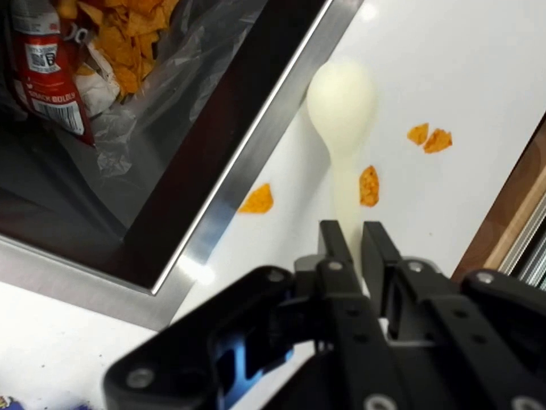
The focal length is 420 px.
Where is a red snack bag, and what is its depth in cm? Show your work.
Location: (48, 74)
Edge pixels: (20, 81), (72, 66)
Span in the image = sqrt((72 - 20)**2 + (81 - 66)**2) = 54 px
Real span ~ 4.8 cm
Depth = focal length * real span / span in the image = 420 * 4.8 / 54 = 37.3 cm
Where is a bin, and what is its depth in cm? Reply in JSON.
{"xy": [281, 108], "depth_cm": 21.9}
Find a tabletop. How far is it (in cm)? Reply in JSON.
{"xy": [492, 68], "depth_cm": 29.6}
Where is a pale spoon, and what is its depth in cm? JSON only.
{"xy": [343, 131], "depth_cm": 19.3}
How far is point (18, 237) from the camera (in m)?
0.173
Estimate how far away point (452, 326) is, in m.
0.093
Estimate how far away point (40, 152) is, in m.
0.463
